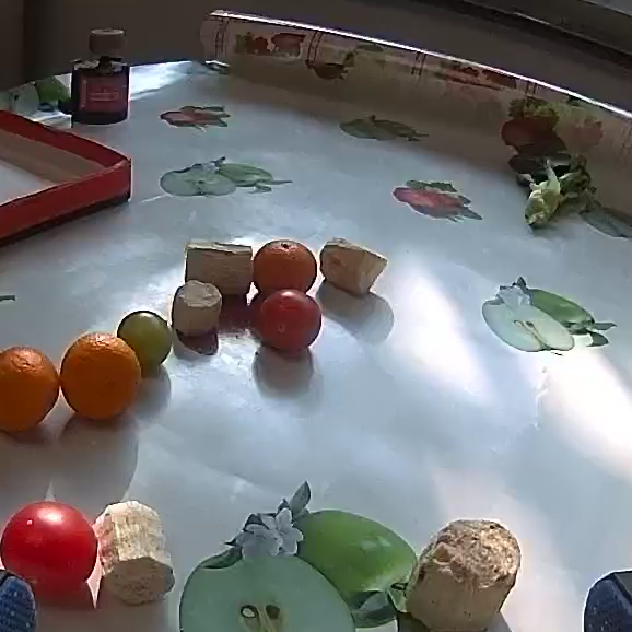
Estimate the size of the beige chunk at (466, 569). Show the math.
True size ≈ 4.3 cm
Edge pixels: (432, 630), (494, 523)
Apparent size = √((494 − 432)² + (630 − 523)²) = 124 px
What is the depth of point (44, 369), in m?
0.256
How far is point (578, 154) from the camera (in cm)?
68.0
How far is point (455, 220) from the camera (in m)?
0.508
